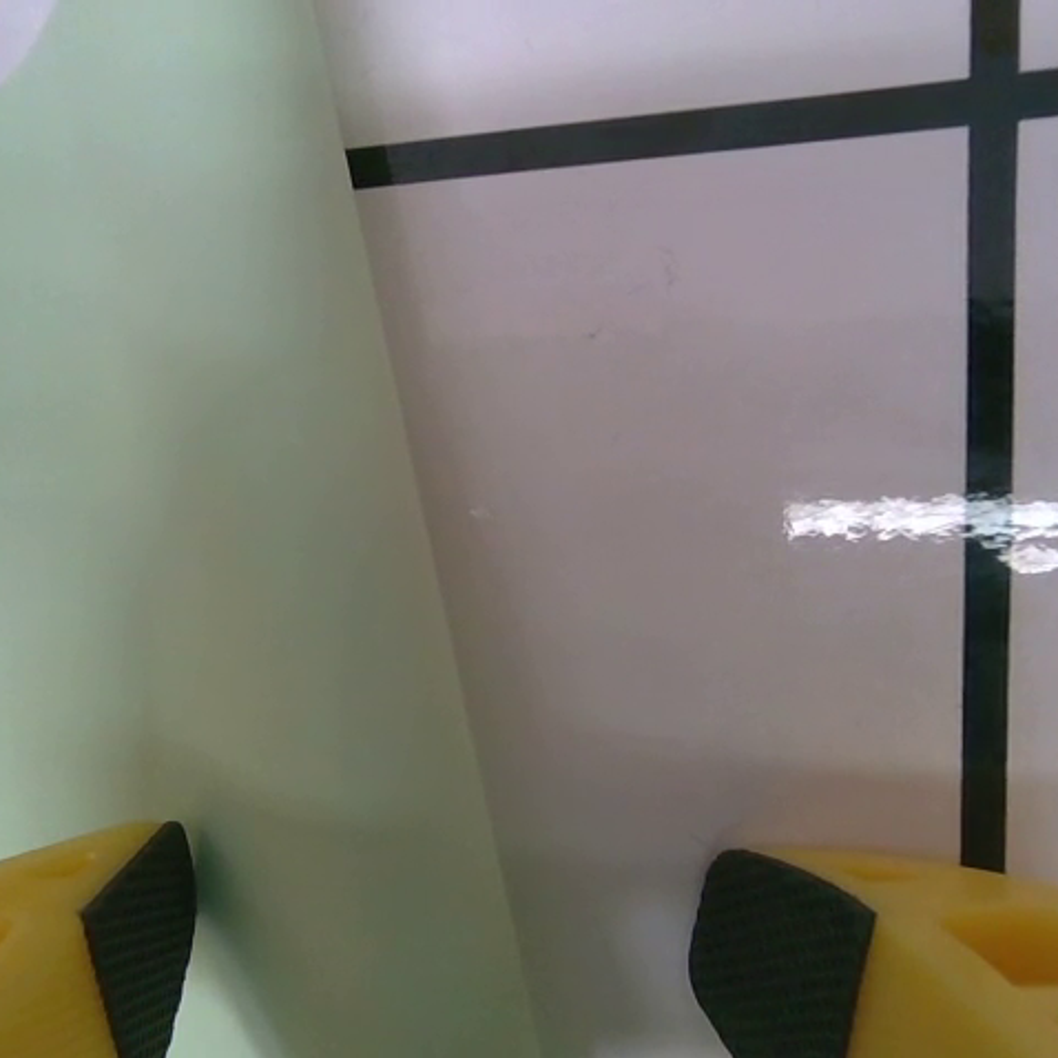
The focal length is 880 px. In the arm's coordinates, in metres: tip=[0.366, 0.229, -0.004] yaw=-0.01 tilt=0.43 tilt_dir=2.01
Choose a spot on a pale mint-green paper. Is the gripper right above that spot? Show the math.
Pale mint-green paper: pixel (87, 569)
Spot straight below the gripper: (467, 863)
Gap right in the image: about -0.040 m
Gap up in the image: about 0.032 m
Image right, in the arm's axes = (cos(yaw), sin(yaw)) = (cos(-0.01), sin(-0.01)) = (1.000, -0.010)
Image up, in the arm's axes = (-sin(yaw), cos(yaw)) = (0.010, 1.000)
Move = gap right * image right + gap up * image up = -0.040 * (1.000, -0.010) + 0.032 * (0.010, 1.000) = (-0.040, 0.032) m
New position = tip + move = (0.366, 0.229) + (-0.040, 0.032) = (0.326, 0.261) m
Distance to move = sqrt((-0.040)^2 + 0.032^2) = 0.051 m
Lined up (within 0.02 m)? 0.051 >= 0.02, so no
